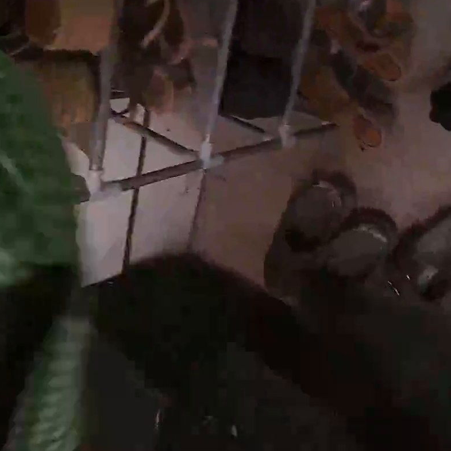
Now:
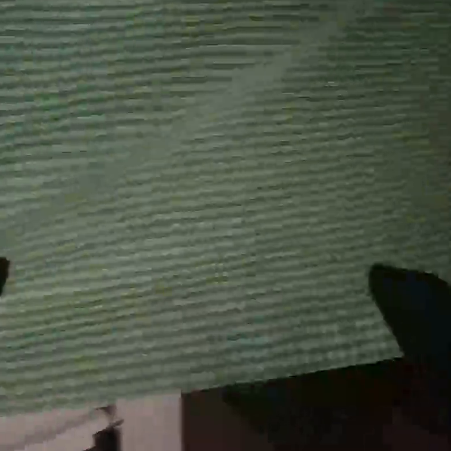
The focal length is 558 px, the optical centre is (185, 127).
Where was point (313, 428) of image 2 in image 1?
[162, 356]
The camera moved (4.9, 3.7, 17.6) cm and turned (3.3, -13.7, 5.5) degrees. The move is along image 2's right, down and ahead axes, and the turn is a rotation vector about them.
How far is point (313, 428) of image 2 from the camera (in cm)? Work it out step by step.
Same point in image 1: (162, 356)
Lens distortion: too large to triangulate
Estimated depth ≈ 66.5 cm
